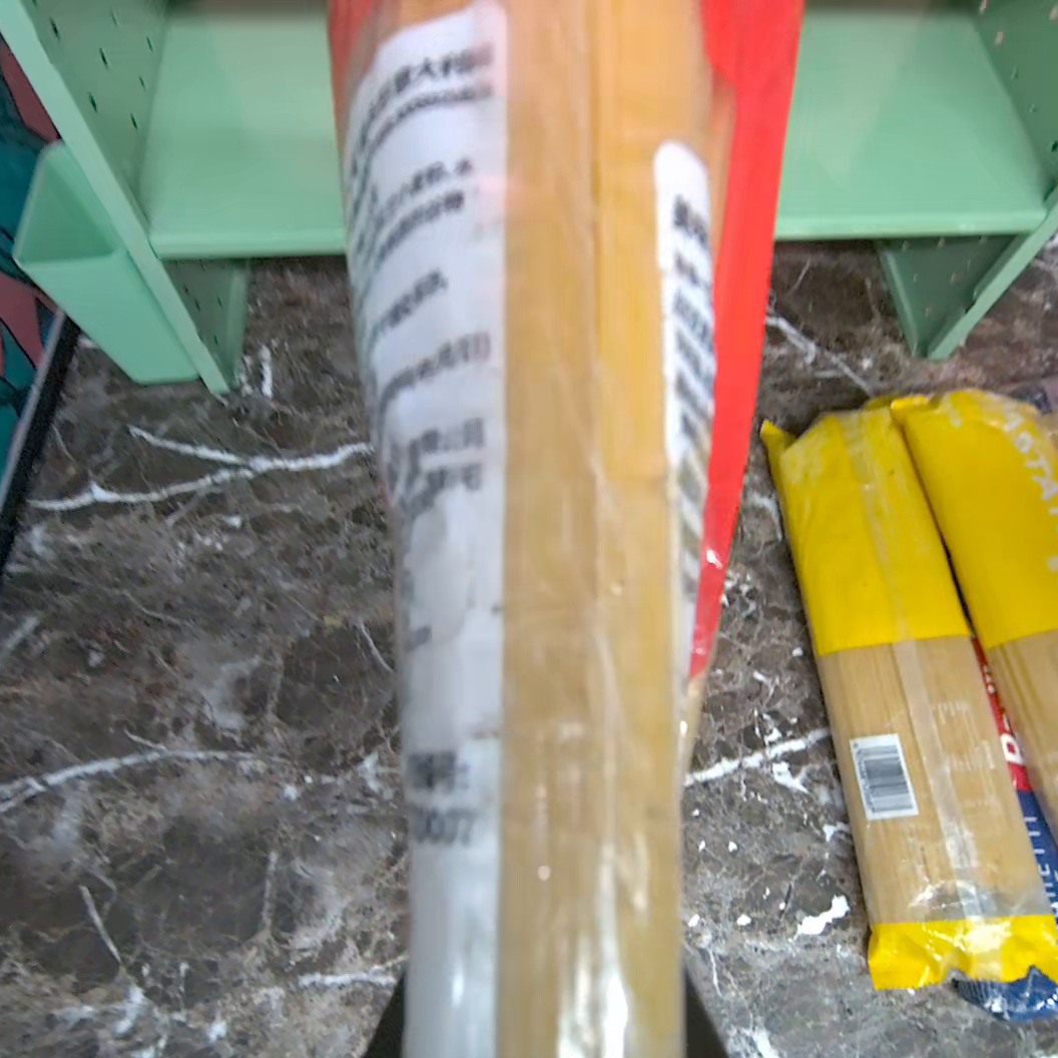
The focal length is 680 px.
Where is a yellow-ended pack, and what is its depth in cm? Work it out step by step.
Location: (952, 879)
Edges: (831, 720), (984, 689)
Size in pixels = √((984 - 831)² + (720 - 689)²) = 156 px
Physical size ≈ 7.9 cm
Distance = focal length · physical size / size in pixels = 680 · 7.9 / 156 = 34.4 cm
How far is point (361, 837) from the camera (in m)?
0.359
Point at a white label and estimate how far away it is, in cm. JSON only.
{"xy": [424, 152], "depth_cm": 7.7}
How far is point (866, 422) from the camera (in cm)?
42.2
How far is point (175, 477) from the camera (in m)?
0.432
